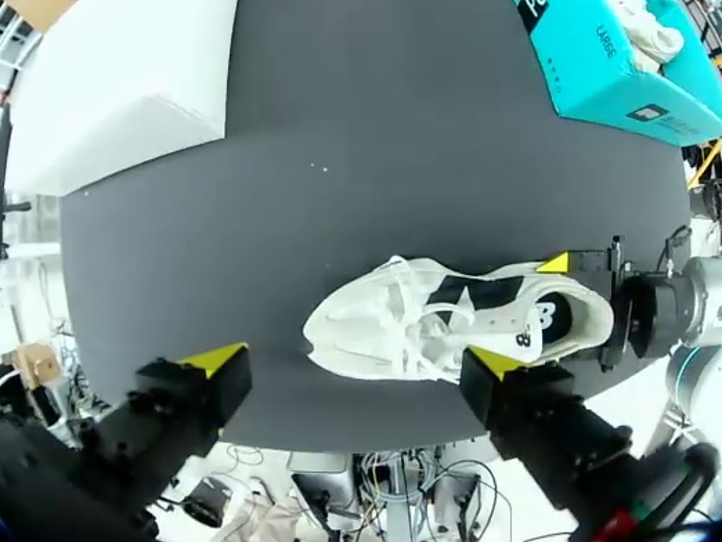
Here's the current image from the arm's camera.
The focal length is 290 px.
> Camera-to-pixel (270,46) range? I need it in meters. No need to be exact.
0.26 m
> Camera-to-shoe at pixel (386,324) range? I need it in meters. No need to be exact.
0.23 m
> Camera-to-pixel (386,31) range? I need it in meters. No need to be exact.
0.26 m
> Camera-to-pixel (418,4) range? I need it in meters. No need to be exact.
0.25 m
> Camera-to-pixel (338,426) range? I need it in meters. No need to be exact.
0.32 m
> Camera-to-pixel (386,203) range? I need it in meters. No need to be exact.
0.29 m
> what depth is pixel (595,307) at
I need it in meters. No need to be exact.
0.20 m
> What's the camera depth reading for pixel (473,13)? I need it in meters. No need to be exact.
0.25 m
